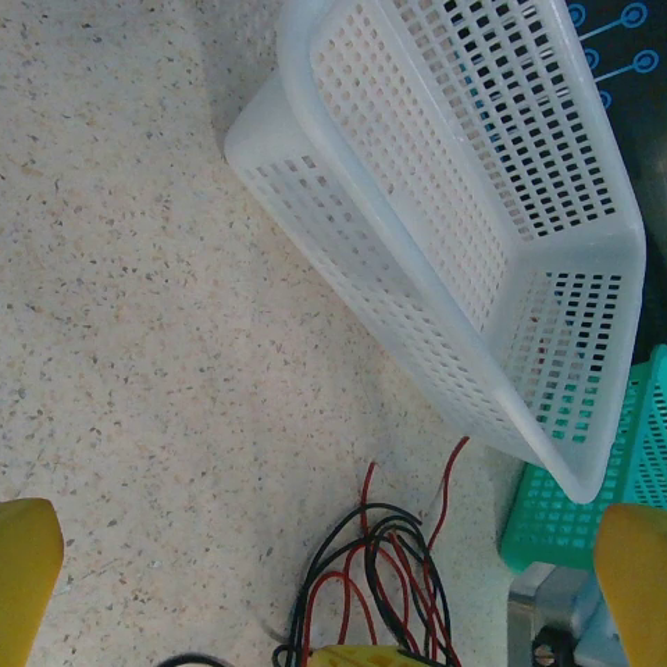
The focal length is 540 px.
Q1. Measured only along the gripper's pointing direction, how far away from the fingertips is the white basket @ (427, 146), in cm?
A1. That'd be 36.8 cm.

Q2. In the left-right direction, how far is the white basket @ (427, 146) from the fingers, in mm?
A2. From here, 76 mm to the right.

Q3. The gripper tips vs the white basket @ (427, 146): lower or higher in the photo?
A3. In the photo, the gripper tips appear lower than the white basket @ (427, 146).

